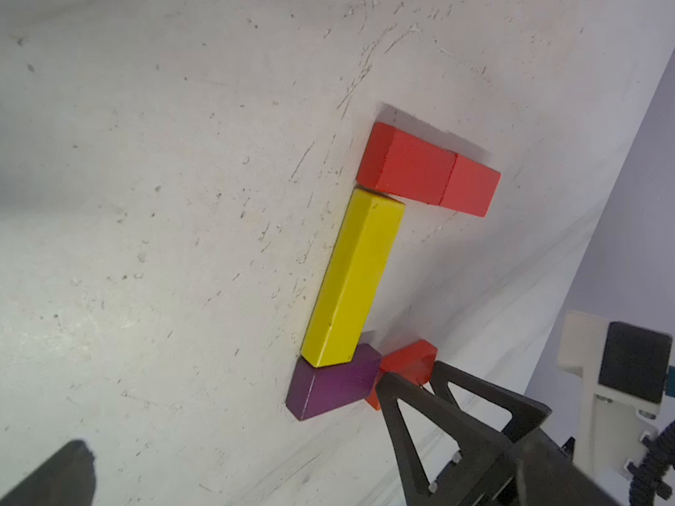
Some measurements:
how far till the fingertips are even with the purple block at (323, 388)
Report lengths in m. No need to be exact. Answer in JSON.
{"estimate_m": 0.11}

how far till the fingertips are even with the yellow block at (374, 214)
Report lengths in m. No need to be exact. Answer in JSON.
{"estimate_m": 0.13}

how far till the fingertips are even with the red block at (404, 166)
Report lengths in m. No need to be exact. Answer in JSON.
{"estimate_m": 0.14}

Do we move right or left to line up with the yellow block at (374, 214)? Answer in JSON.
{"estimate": "right"}

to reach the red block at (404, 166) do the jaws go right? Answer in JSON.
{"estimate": true}

